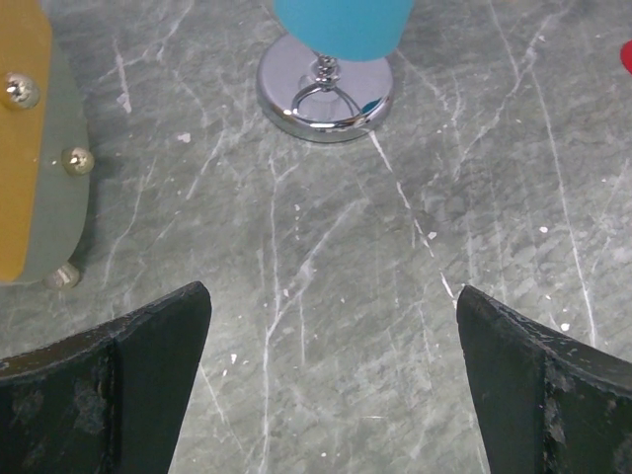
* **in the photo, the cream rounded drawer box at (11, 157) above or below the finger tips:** Above.
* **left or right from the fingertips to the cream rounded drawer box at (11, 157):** Left.
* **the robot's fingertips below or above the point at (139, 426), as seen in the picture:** Above.
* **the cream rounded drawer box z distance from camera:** 0.260 metres.
